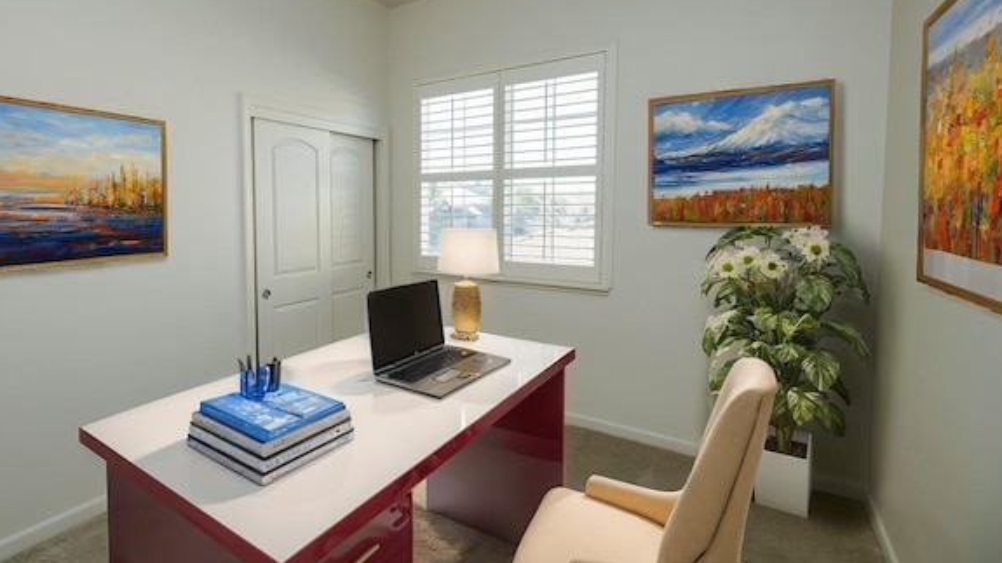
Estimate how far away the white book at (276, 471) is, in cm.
114.7
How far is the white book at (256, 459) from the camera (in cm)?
116.1
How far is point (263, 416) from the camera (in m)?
1.209
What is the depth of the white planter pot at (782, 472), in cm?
224.8
